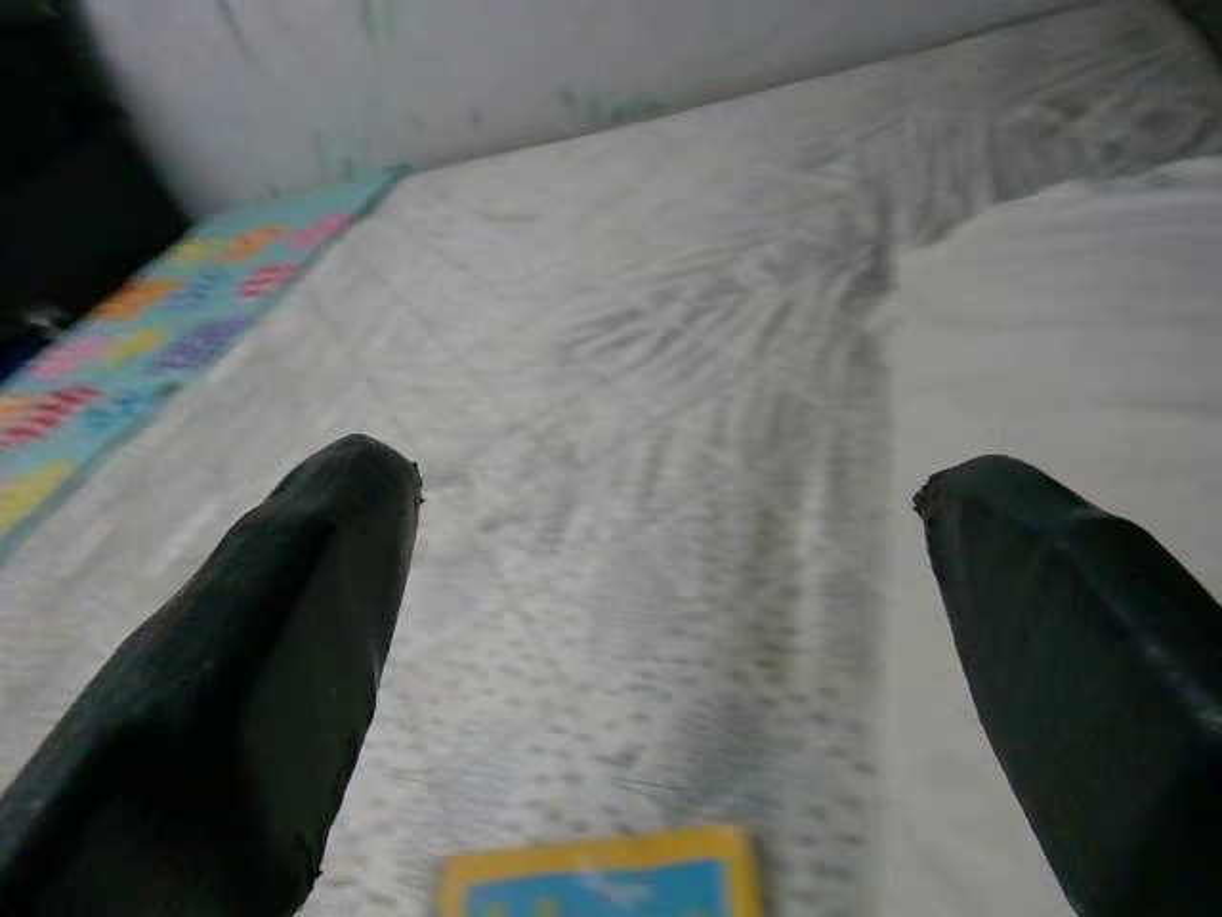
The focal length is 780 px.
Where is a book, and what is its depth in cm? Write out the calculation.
Pixel: (602, 883)
Edge pixels: (440, 871), (758, 871)
Apparent span = 758 - 440 = 318 px
Actual span ≈ 17.0 cm
Depth = focal length * actual span / apparent span = 780 * 17.0 / 318 = 41.7 cm
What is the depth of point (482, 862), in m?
0.42
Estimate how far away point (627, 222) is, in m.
1.01
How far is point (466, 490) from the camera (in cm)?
68.7
